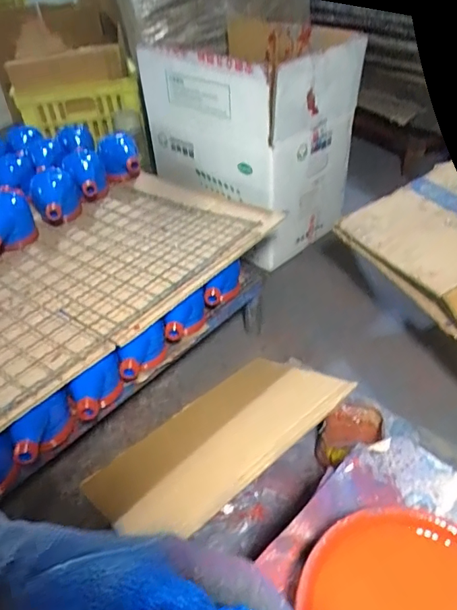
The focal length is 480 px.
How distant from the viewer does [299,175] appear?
1.00 meters

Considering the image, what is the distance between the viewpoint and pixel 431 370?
2.751ft

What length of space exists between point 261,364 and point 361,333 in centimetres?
26.3

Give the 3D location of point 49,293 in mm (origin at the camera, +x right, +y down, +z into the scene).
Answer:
(-275, -17, 732)

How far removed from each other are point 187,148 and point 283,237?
0.30 metres

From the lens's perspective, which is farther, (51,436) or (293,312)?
(293,312)

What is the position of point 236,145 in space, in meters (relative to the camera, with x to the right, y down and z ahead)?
(0.016, -0.327, 0.974)

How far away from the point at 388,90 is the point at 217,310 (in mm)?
861

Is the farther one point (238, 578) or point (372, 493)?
point (372, 493)

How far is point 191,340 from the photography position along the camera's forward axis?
767 millimetres

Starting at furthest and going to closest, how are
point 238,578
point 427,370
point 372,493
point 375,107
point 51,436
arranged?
1. point 375,107
2. point 427,370
3. point 51,436
4. point 372,493
5. point 238,578

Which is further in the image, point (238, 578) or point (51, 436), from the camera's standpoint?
point (51, 436)

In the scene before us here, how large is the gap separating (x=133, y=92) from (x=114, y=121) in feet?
0.39

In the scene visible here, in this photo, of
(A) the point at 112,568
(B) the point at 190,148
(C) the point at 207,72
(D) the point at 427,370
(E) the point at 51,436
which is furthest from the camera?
(B) the point at 190,148

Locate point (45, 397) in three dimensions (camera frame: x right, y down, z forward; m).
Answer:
(-0.220, 0.111, 0.571)

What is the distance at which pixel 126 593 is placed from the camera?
192 millimetres

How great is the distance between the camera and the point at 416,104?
1.28 metres

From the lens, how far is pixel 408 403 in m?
0.83

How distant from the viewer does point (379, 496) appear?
1.521 feet

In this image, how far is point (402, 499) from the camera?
45.3 cm

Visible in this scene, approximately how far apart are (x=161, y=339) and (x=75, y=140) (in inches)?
21.41

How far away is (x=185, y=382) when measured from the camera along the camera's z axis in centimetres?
89.4

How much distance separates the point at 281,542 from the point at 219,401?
15.66 inches
